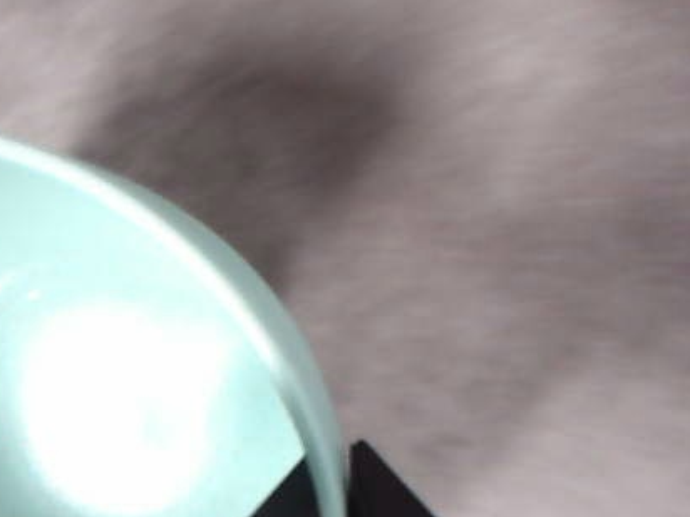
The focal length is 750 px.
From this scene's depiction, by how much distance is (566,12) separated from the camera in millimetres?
155

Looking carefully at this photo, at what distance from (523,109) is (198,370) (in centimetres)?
8.8

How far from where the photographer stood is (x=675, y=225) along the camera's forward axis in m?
0.156

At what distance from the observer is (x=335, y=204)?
0.167 metres

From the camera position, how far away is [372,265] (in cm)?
16.8

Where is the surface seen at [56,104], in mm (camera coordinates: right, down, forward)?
(-66, -35, 175)

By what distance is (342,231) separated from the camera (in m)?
0.168

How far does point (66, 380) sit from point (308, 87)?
0.273 ft

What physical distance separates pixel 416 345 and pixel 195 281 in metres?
0.051

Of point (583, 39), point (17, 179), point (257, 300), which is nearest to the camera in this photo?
point (257, 300)

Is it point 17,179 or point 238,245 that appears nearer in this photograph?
point 17,179

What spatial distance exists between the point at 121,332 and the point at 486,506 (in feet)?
0.296

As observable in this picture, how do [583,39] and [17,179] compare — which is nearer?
[17,179]

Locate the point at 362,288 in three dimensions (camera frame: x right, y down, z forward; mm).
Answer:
(4, 7, 168)

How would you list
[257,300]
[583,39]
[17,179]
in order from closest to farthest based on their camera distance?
1. [257,300]
2. [17,179]
3. [583,39]

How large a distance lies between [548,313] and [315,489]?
8.1 cm

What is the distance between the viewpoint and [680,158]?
0.154 meters

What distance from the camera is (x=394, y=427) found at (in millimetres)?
171

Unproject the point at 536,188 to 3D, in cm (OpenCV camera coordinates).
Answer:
(4.0, -1.5, 16.0)

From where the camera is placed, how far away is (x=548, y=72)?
0.515ft

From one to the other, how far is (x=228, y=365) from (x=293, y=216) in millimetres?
37

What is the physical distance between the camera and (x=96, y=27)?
17.2 centimetres

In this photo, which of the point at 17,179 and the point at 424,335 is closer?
the point at 17,179
